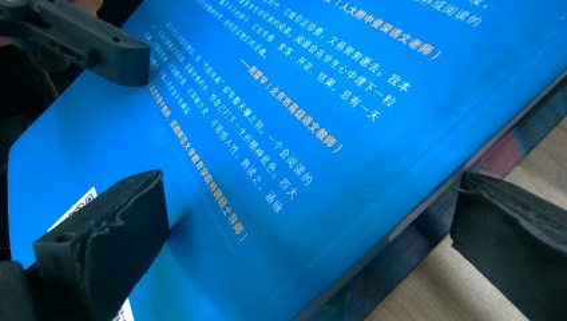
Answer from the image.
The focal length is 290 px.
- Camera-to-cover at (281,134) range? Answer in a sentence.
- In this image, the depth of the cover at (281,134) is roughly 9 centimetres.
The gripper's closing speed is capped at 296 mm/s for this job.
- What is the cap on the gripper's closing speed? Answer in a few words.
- 296 mm/s
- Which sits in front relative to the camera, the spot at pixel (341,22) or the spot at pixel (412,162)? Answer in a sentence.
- Depth-wise, of the spot at pixel (341,22) and the spot at pixel (412,162), the nearer is the spot at pixel (412,162).
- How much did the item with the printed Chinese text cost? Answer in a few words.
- The photo can't tell.
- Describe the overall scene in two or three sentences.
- A blue book with lines of white and yellowish Chinese text lies at an angle on a light wood-grain surface, with something dark beneath it. Black gripper fingers reach in from the left and right edges of the view. Another dark device part is visible at the upper left.
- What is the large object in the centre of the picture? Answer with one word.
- Book
